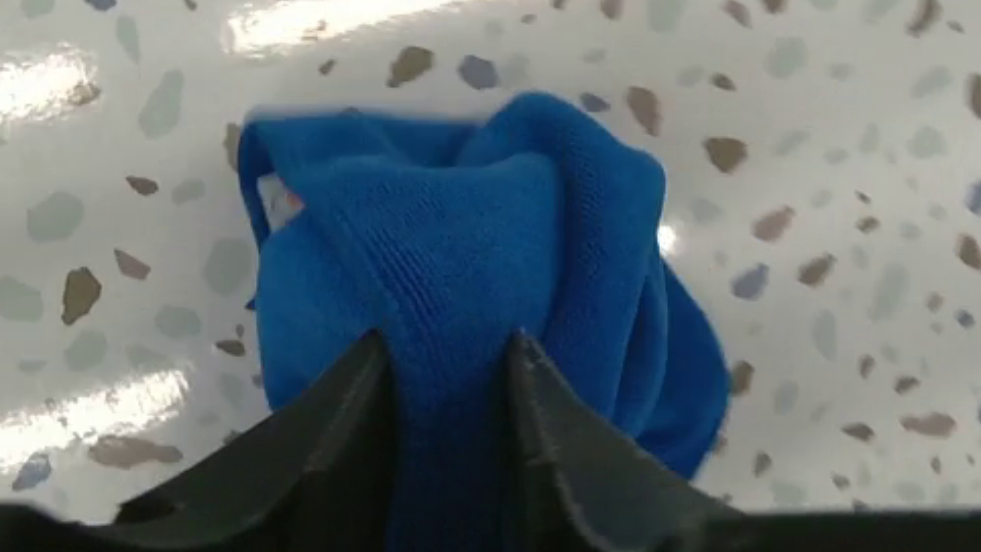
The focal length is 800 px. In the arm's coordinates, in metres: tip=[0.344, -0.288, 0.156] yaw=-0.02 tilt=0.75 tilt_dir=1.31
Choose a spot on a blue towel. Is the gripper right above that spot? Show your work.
Blue towel: at (442, 235)
Spot straight below the gripper: (449, 347)
Gap right in the picture ≈ 0.000 m
Gap up in the picture ≈ 0.021 m
Picture right, in the arm's axes = (cos(yaw), sin(yaw)) = (cos(-0.02), sin(-0.02)) = (1.000, -0.020)
Picture up, in the arm's axes = (-sin(yaw), cos(yaw)) = (0.020, 1.000)
Move = gap right × picture right + gap up × picture up = 0.000 × (1.000, -0.020) + 0.021 × (0.020, 1.000) = (0.000, 0.021) m
Goal = tip + move = (0.344, -0.288) + (0.000, 0.021) = (0.344, -0.267) m
Length of the move = √(0.000² + 0.021²) = 0.021 m
Lined up (within 0.02 m)? 0.021 ≥ 0.02, so no
